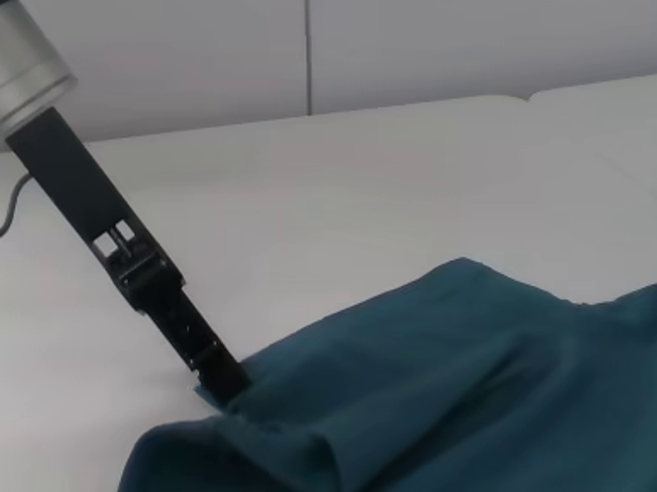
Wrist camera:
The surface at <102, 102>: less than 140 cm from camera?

Yes

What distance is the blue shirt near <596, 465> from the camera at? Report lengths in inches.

Approximately 17.8 in

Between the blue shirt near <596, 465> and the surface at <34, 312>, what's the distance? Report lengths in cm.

Approximately 31.4 cm

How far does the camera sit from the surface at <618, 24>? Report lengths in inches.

Approximately 34.8 in

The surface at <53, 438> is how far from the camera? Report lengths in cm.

Approximately 48.2 cm

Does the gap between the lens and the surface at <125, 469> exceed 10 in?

Yes

